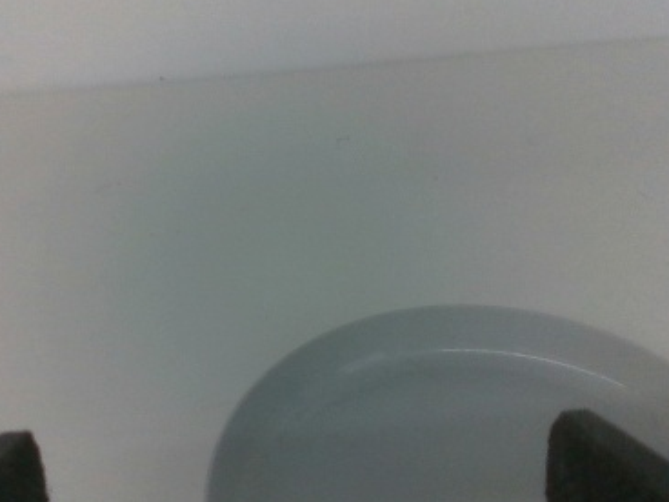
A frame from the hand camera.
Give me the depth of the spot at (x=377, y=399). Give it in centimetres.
32.3 centimetres
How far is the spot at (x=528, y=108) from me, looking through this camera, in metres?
0.552 metres
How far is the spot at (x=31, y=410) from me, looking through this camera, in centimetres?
32.4 centimetres
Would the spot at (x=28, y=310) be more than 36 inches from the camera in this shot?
no
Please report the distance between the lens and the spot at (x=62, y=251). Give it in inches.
16.6 inches
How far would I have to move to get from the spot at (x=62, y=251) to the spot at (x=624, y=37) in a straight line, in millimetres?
442 millimetres
